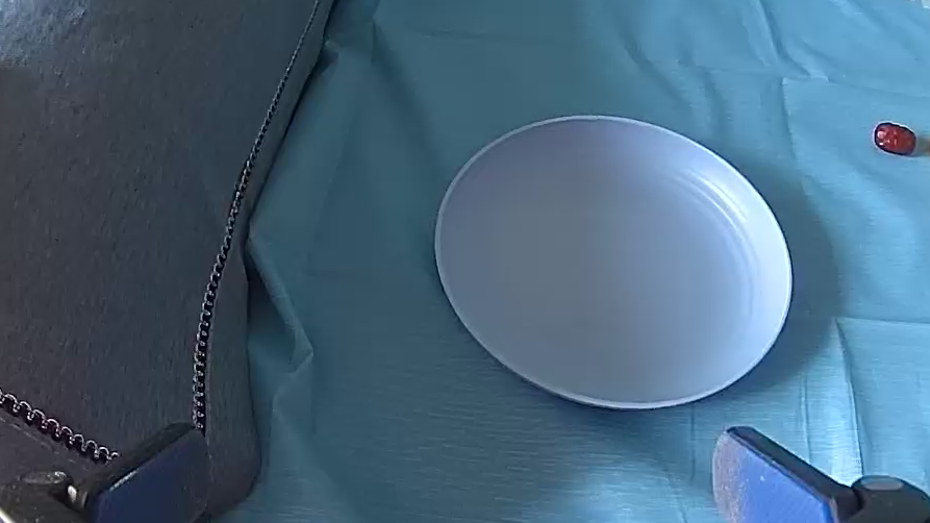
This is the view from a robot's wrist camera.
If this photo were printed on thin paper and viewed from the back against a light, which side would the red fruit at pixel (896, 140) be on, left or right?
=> Left.
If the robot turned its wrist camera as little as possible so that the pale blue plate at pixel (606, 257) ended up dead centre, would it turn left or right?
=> Right.
